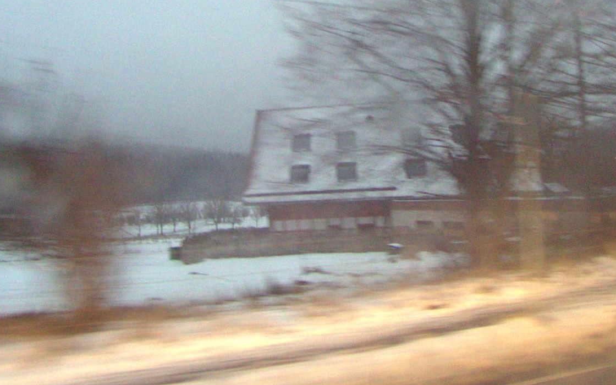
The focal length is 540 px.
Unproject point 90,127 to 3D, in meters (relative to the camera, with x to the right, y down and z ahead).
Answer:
(-2.62, -0.75, 6.44)

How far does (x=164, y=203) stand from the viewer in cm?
657

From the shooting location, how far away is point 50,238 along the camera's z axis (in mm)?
6679

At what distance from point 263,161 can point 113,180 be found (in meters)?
34.4

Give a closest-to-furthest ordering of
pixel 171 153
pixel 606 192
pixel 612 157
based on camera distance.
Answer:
1. pixel 171 153
2. pixel 612 157
3. pixel 606 192

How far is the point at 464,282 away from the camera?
8816 mm

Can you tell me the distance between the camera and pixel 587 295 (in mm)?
8438

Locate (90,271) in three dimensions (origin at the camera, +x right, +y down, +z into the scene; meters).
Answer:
(-2.67, 0.94, 6.60)

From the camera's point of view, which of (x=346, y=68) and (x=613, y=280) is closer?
(x=613, y=280)

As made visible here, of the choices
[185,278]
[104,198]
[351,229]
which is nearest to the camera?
[104,198]

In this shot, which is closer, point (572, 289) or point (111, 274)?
point (111, 274)

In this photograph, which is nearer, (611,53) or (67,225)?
(67,225)

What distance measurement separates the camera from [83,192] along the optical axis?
6.49m

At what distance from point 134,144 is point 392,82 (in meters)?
8.67

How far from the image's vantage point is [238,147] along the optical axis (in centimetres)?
1113

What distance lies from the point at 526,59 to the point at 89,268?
10.3 meters

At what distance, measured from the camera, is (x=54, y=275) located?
256 inches

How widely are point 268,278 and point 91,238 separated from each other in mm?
9110

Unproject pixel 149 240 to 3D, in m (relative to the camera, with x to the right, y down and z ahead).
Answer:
(-2.01, 0.58, 6.81)

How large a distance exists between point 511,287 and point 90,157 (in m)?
6.61

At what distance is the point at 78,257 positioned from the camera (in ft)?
21.2

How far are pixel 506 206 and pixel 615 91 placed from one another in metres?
3.35

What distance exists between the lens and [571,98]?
35.3 feet
